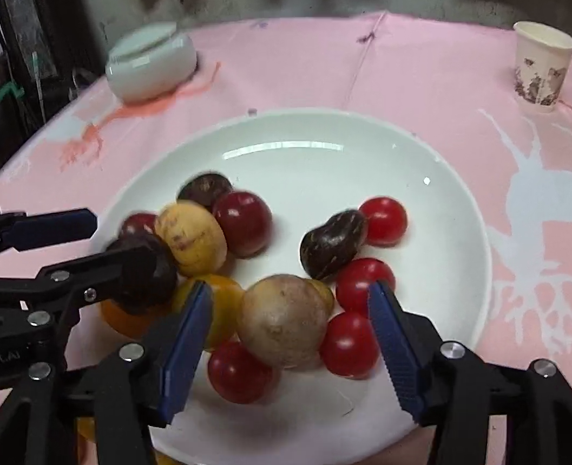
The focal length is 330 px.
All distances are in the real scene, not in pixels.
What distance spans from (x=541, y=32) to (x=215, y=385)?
1.365 feet

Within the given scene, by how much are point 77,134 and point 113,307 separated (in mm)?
353

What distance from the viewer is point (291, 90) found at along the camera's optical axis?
0.345m

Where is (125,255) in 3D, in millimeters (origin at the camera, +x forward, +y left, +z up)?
(146, 76, -12)

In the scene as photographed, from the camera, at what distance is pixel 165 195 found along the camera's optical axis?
255 millimetres

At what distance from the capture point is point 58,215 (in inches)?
6.03

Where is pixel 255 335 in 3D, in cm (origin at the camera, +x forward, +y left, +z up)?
(13.9, 1.3, -4.5)

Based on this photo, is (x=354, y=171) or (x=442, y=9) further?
(x=442, y=9)

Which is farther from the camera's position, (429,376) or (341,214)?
(341,214)

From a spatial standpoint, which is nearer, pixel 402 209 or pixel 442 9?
pixel 402 209

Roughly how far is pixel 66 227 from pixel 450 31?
0.529m

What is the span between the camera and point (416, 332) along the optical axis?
3.42 inches

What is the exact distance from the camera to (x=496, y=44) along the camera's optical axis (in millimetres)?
349

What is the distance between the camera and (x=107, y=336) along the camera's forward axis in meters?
0.179

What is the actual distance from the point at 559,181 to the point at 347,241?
7.79 inches

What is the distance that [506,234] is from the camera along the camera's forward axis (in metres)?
0.191

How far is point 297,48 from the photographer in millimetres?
417
